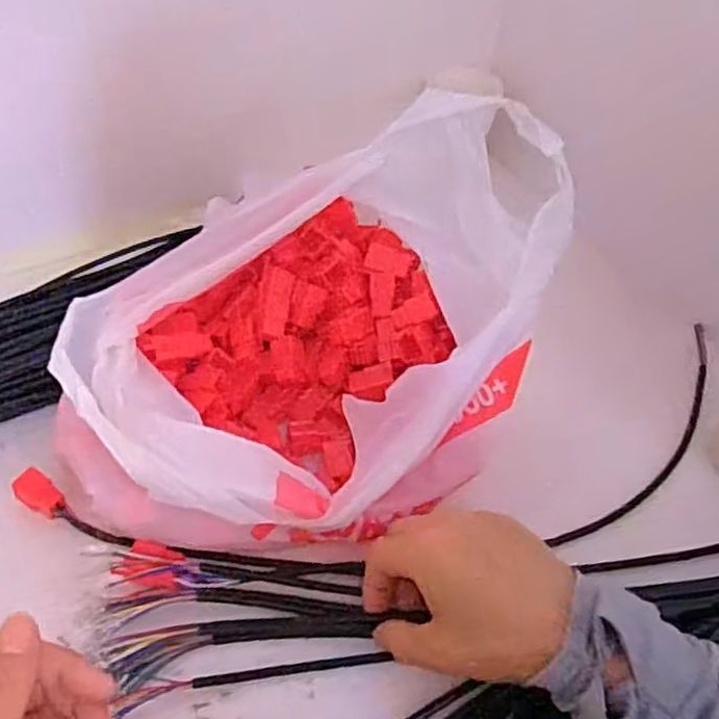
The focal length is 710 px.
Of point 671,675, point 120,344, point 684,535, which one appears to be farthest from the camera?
point 684,535

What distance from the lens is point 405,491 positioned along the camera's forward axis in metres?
0.414

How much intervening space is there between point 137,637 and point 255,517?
0.095 metres

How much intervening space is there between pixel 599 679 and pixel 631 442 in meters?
0.245

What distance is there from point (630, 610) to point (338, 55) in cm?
51.1

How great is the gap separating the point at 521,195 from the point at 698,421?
7.74 inches

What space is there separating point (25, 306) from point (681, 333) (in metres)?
0.530

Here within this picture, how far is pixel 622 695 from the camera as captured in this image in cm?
29.0

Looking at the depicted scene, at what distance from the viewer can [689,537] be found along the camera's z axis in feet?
1.470

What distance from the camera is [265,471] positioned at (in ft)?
1.242

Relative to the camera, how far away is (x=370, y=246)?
1.639 ft

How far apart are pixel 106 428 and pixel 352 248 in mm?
225

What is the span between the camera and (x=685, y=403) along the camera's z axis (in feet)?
1.700

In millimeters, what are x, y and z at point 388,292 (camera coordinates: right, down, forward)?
(19, -46, 489)

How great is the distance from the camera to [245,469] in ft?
1.231

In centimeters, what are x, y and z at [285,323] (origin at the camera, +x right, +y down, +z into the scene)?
(-5.1, -2.5, 48.4)

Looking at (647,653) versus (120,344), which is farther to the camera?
(120,344)

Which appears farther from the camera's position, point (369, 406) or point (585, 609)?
point (369, 406)

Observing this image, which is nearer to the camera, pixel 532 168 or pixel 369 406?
pixel 369 406

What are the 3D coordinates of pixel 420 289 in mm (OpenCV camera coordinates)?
(41, -47, 485)

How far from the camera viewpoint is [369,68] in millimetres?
631

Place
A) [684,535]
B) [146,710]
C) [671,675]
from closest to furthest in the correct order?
[671,675]
[146,710]
[684,535]

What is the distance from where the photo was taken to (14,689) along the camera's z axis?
0.834ft
